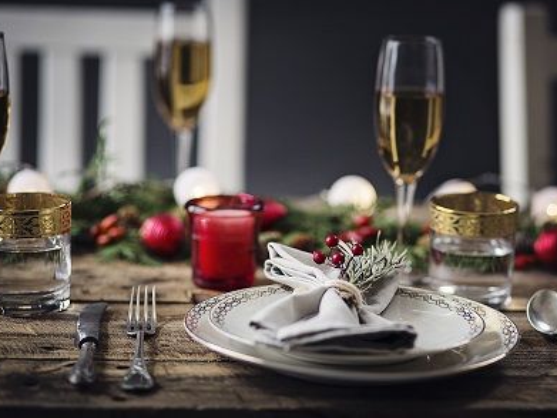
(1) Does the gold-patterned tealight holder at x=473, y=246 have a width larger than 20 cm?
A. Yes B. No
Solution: B.
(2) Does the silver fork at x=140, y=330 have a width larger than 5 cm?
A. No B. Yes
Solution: A.
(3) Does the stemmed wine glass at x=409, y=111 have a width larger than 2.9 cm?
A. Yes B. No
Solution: A.
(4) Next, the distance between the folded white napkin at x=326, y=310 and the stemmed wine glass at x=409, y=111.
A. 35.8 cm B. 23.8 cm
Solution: A.
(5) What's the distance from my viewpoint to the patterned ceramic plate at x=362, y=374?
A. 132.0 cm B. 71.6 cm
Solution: A.
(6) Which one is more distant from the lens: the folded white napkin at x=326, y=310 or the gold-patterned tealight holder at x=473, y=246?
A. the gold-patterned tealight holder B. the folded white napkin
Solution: A.
